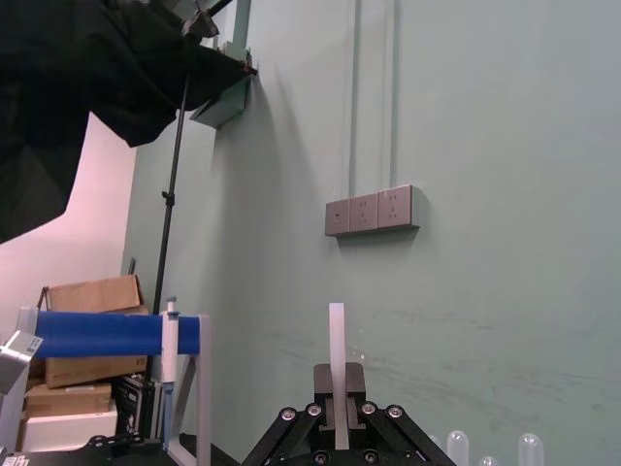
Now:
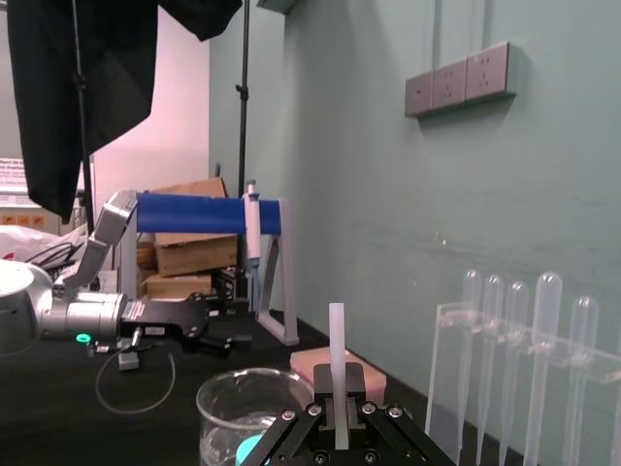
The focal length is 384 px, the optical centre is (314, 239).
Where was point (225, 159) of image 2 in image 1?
[142, 255]
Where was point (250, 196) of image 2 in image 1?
[169, 315]
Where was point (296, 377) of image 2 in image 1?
out of view
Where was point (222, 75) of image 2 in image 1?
[148, 176]
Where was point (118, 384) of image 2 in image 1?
out of view
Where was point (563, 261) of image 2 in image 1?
[468, 380]
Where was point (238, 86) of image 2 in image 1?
[164, 193]
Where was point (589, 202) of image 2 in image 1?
[484, 326]
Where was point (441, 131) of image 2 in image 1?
[358, 251]
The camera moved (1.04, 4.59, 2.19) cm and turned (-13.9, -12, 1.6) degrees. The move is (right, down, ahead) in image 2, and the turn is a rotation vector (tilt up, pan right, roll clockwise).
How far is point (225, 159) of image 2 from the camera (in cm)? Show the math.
In image 1: (142, 255)
Lens distortion: small
With the camera's turn undone = (142, 255) rotated by (13.9, 12, -1.6) degrees = (229, 166)
Shift in y = 166 − 159 = 7 px, too small to triangulate
Estimated depth ≈ 238.5 cm
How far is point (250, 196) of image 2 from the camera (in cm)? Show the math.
In image 1: (169, 315)
Lens distortion: small
With the camera's turn undone = (169, 315) rotated by (13.9, 12, -1.6) degrees = (258, 222)
Shift in y = 222 − 196 = 26 px
Pixels from centre = 222 − 239 = -17 px
Depth = (focal length × move down − pixels from centre × move ahead) ÷ shift = (384 × 4.59 − (-17) × 2.19) ÷ 26 = (1762.56 − (-37.23)) ÷ 26 = 1799.79 ÷ 26 = 69.2 cm
